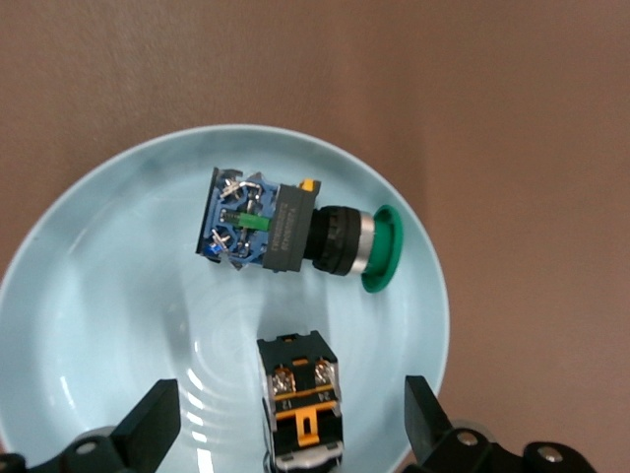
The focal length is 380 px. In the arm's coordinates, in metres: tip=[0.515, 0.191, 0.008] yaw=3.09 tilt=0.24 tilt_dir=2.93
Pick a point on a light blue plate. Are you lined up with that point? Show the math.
Light blue plate: pixel (112, 307)
Going straight down, the gripper lands at: (294, 385)
Error right in the image ≈ -0.073 m
Error up in the image ≈ 0.036 m
Image right, in the arm's axes = (cos(yaw), sin(yaw)) = (cos(3.09), sin(3.09)) = (-0.999, 0.052)
Image up, in the arm's axes = (-sin(yaw), cos(yaw)) = (-0.052, -0.999)
Move = error right × image right + error up × image up = -0.073 × (-0.999, 0.052) + 0.036 × (-0.052, -0.999) = (0.071, -0.040) m
New position = tip + move = (0.515, 0.191) + (0.071, -0.040) = (0.586, 0.151) m
Distance to move = √(0.071² + (-0.040)²) = 0.081 m
Lined up (within 0.02 m)? 0.081 ≥ 0.02, so no
